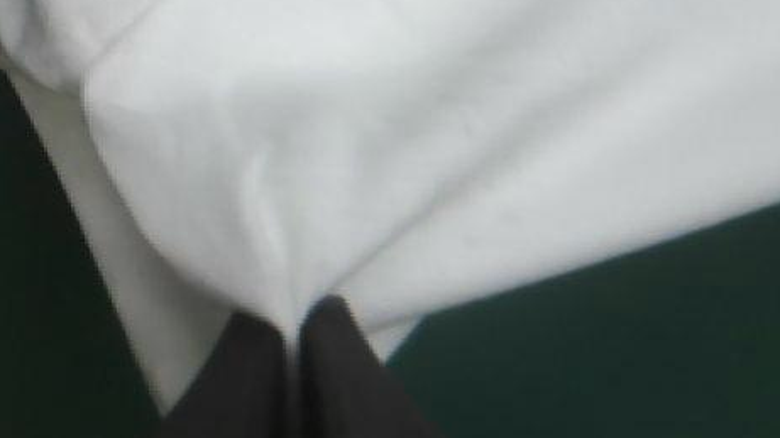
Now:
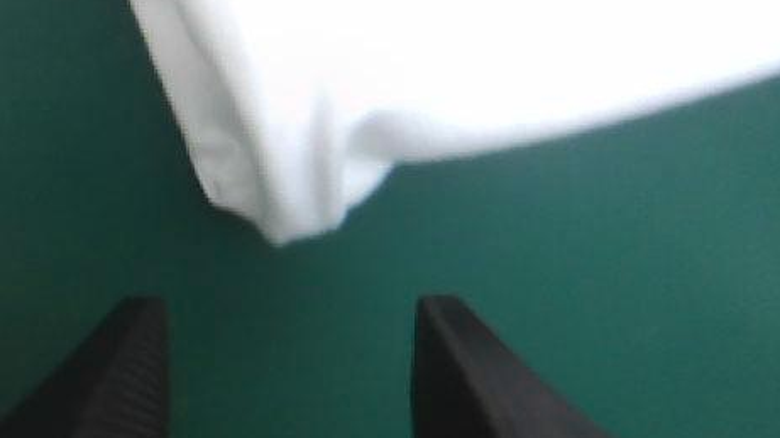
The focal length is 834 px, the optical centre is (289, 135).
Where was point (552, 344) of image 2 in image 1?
out of view
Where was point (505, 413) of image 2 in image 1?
on the gripper
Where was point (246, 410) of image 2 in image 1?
out of view
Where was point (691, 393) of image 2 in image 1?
out of view
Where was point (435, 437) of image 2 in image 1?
on the gripper
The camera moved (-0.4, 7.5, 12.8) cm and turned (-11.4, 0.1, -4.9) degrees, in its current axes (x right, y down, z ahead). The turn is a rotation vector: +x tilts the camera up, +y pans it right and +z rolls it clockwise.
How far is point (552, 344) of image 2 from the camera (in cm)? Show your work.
In image 1: out of view, so can't triangulate
Depth ≈ 16.6 cm
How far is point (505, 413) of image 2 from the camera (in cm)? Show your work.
In image 1: it moves with the camera, so can't triangulate
Depth ≈ 8.5 cm
